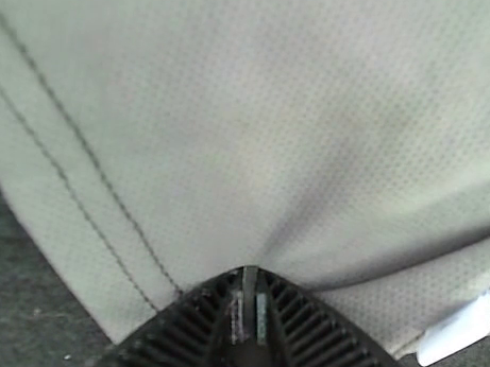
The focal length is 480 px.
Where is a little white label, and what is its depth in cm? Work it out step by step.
Pixel: (457, 328)
Endpoints: (448, 317), (468, 346)
Size in the image = √((468 − 448)² + (346 − 317)²) = 35 px
Real size ≈ 1.2 cm
Distance = focal length × real size ÷ size in the image = 480 × 1.2 ÷ 35 = 16.5 cm
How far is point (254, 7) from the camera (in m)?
0.127
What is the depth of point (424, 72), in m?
0.135
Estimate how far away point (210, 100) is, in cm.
13.5
